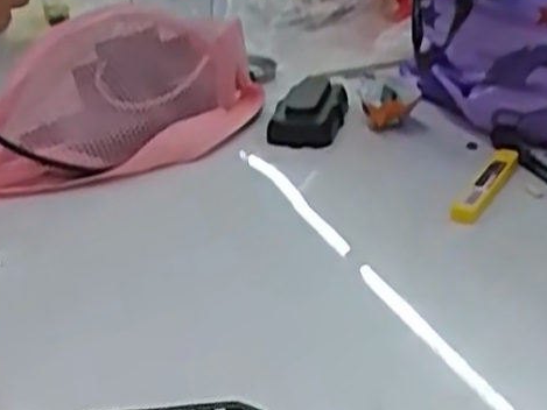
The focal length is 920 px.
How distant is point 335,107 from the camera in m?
0.746

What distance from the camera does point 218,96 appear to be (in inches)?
29.87

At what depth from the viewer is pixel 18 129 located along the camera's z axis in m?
0.671

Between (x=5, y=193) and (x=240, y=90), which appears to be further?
(x=240, y=90)

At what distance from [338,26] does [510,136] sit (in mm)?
361

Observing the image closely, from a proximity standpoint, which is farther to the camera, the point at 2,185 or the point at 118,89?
the point at 118,89

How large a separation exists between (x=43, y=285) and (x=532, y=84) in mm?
370

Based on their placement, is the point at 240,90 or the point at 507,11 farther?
the point at 240,90

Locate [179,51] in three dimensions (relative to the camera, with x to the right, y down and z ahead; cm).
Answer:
(-7.5, -12.2, 72.9)

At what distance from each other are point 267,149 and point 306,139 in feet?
0.100

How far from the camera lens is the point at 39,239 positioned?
62.7 centimetres

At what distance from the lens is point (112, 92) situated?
69.1 centimetres

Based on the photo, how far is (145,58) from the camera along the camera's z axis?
70.0 centimetres

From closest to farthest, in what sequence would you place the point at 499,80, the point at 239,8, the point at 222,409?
the point at 222,409, the point at 499,80, the point at 239,8

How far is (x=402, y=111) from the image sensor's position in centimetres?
73.0

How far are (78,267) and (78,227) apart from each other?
0.114ft

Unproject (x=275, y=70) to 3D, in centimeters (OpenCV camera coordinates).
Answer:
(0.2, -12.8, 88.4)

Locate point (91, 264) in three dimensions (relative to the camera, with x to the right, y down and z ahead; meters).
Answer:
(-0.124, 0.041, 0.617)

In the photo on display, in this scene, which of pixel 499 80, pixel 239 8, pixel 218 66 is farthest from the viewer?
pixel 239 8

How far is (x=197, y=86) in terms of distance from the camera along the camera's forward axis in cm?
74.2

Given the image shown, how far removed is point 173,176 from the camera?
0.653m

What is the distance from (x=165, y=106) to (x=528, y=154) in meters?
0.268

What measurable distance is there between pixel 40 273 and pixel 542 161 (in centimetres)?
34.7
